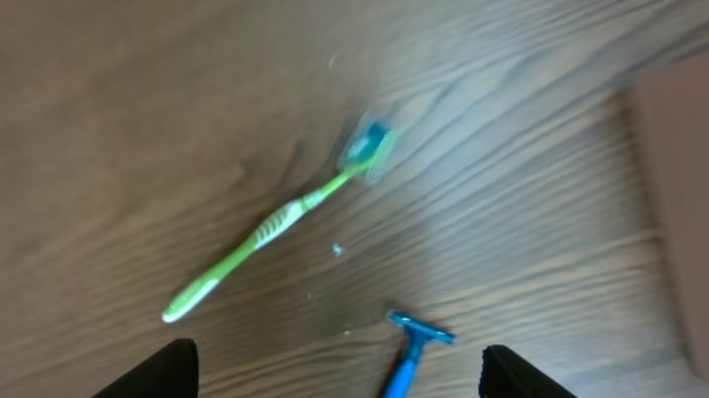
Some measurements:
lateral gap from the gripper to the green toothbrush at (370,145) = Right 1.7 cm
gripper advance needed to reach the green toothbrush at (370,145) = 18.6 cm
